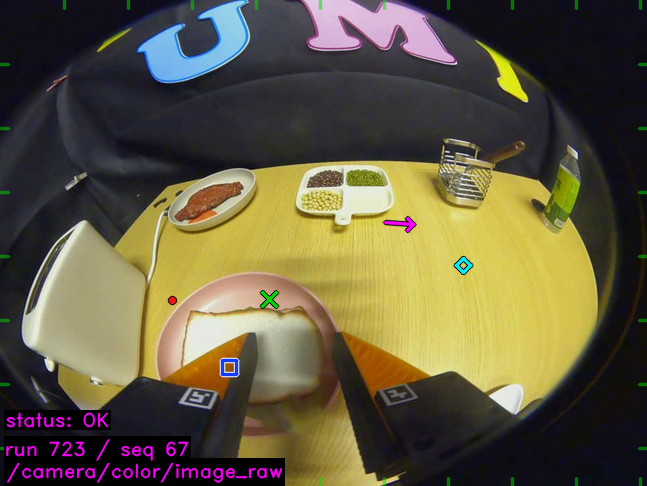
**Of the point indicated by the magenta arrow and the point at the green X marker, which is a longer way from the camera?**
point indicated by the magenta arrow

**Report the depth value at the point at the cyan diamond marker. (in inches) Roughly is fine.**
9

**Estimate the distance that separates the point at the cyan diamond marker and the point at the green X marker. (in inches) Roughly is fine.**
9

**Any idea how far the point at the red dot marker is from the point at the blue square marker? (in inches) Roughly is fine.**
9

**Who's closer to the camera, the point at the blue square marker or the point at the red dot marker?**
point at the blue square marker

